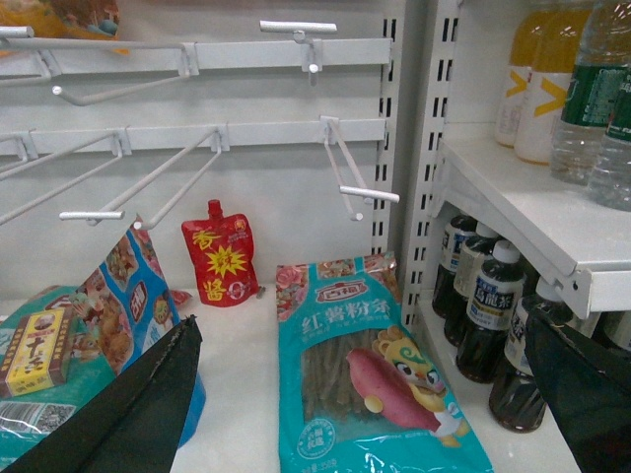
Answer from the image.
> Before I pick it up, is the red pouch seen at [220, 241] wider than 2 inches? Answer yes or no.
yes
